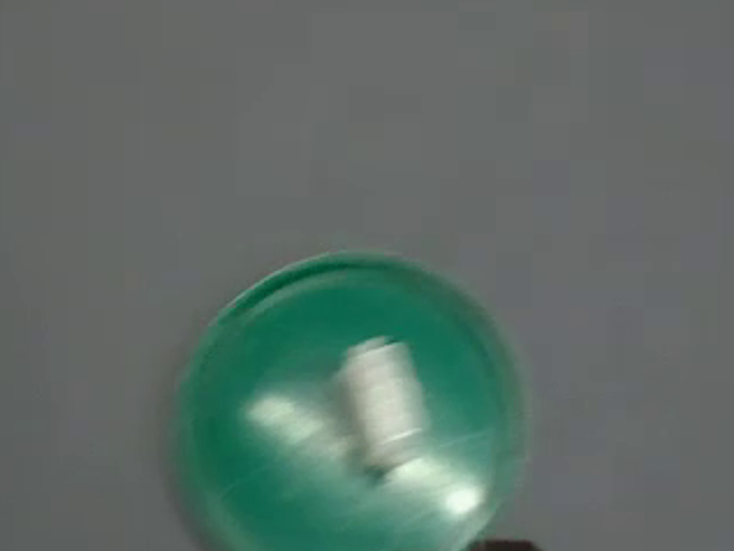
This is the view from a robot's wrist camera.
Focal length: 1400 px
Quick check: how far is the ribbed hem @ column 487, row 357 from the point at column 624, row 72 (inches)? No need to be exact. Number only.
Ribbed hem not visible.
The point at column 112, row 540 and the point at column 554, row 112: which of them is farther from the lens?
point at column 554, row 112
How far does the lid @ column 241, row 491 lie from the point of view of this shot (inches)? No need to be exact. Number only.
14
